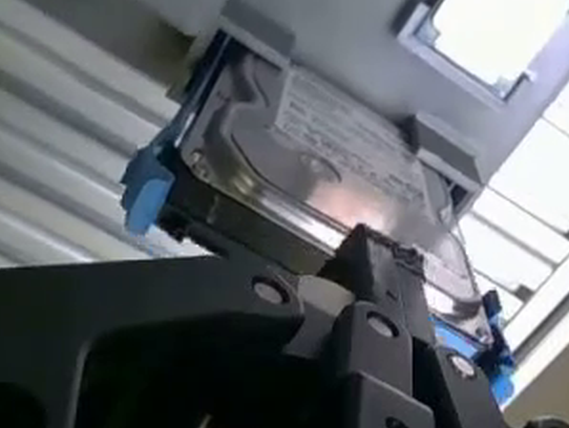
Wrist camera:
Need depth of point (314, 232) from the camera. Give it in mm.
195 millimetres.
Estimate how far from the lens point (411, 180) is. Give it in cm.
27 centimetres.
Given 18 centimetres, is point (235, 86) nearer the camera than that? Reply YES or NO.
NO.
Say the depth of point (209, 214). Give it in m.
0.19 metres.
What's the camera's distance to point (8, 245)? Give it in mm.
378 millimetres.
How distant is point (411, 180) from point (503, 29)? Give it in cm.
8 centimetres.
